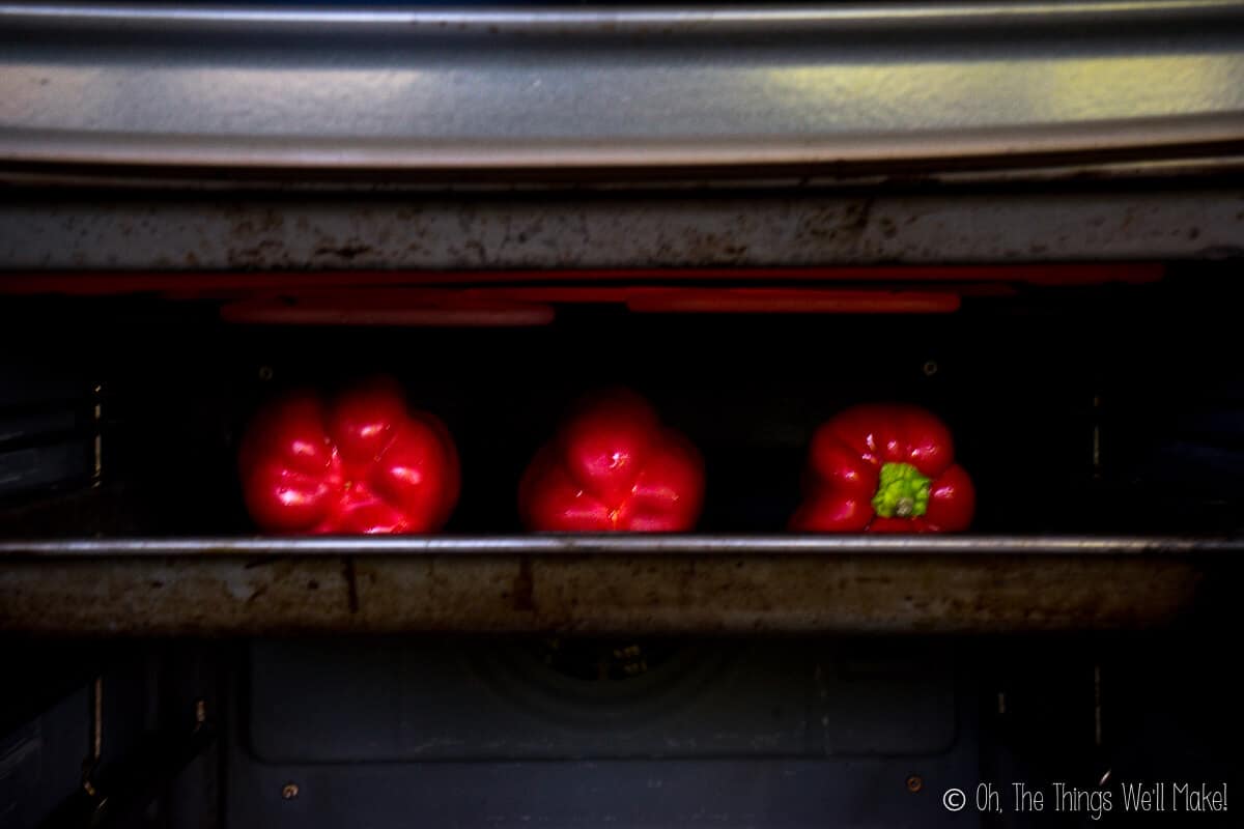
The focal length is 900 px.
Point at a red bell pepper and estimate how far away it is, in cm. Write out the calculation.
Pixel: (348, 465)
Opposite edges: (238, 460), (458, 467)
Apparent size = √((458 − 238)² + (467 − 460)²) = 220 px
Real size ≈ 9.0 cm
Distance = focal length × real size ÷ apparent size = 900 × 9.0 ÷ 220 = 36.8 cm
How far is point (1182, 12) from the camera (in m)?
0.284
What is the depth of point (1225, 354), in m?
0.368
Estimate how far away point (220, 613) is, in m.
0.280
